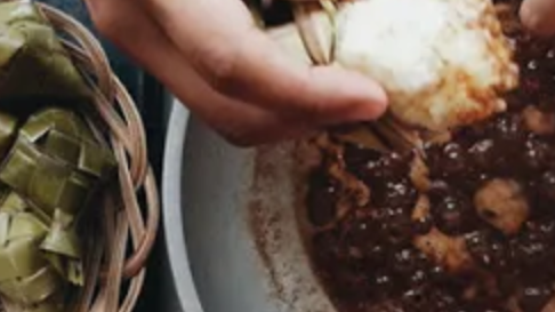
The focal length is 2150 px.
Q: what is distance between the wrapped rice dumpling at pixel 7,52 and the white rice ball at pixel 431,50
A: 19.3 cm
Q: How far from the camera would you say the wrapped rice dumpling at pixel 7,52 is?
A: 87.9 cm
